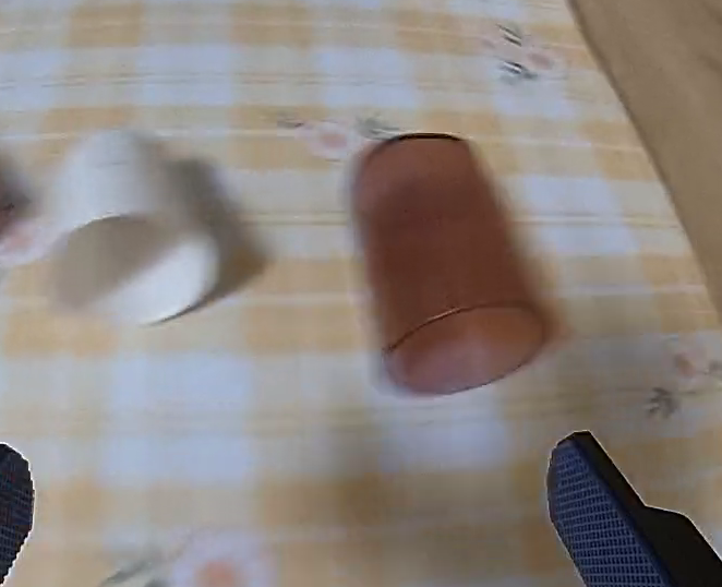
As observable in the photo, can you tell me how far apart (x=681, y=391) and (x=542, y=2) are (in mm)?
317

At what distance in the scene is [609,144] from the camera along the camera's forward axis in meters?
0.395

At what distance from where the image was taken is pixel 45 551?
21.7cm

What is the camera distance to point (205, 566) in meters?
0.228

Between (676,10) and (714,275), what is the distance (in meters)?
0.161

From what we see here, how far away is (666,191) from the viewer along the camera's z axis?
1.262 ft

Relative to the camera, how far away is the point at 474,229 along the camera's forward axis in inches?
9.87

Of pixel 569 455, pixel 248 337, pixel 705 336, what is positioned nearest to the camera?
pixel 569 455

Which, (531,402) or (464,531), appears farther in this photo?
(531,402)

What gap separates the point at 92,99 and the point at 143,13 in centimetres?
8.8

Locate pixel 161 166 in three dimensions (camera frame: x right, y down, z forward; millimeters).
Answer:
(-81, -52, 265)

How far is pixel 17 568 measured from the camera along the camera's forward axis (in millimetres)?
211

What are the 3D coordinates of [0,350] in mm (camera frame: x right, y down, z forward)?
(-151, 25, 255)

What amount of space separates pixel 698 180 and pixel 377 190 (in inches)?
8.13

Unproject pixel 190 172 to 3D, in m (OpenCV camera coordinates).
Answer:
(-0.084, -0.060, 0.324)

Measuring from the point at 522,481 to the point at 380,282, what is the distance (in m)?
0.103

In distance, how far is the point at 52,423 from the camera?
24.4cm

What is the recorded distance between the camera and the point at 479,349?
0.281 metres

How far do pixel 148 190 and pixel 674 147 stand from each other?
306 mm

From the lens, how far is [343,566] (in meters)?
0.238

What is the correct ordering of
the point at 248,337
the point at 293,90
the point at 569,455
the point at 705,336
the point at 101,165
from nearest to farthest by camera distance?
the point at 569,455, the point at 101,165, the point at 248,337, the point at 705,336, the point at 293,90

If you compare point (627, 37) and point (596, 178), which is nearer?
point (596, 178)

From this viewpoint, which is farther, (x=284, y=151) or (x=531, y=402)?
(x=284, y=151)
